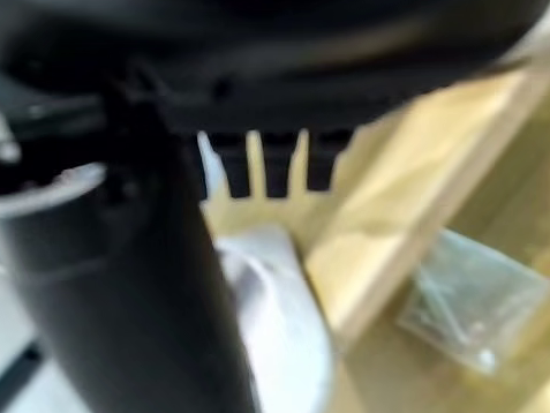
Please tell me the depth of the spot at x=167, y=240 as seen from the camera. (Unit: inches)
2.7 inches.
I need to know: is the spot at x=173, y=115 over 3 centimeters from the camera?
Yes.
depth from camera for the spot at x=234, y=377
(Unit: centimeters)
8.9 centimeters.
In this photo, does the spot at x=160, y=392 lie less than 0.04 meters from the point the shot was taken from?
No.
